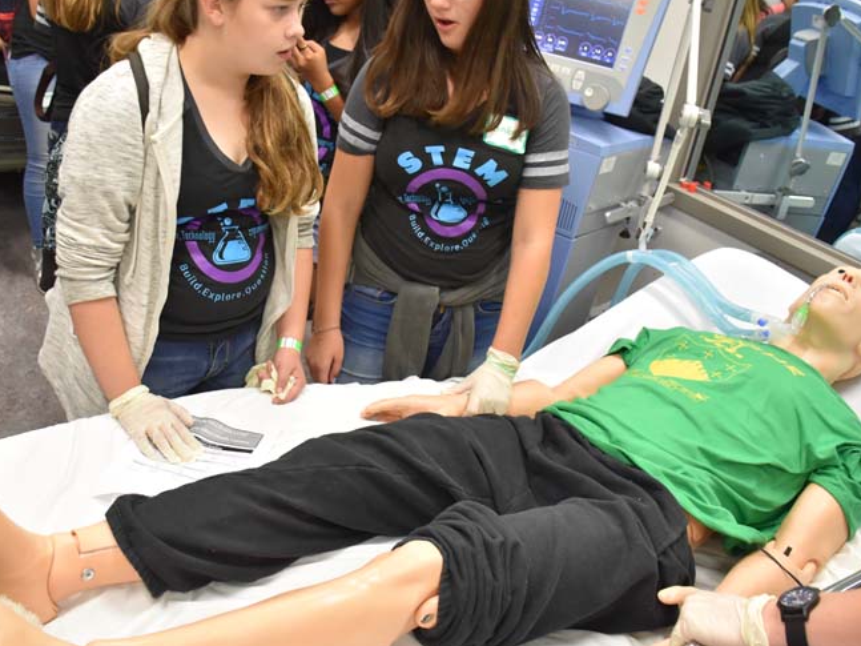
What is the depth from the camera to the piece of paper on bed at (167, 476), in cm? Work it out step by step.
Edges: (101, 473), (251, 455)
Actual size across the line of sight ≈ 26.3 cm
Size in pixels = √((251 - 101)² + (473 - 455)²) = 151 px
Focal length ≈ 760 px
Distance from the camera = focal length × actual size / size in pixels = 760 × 26.3 / 151 = 132.4 cm
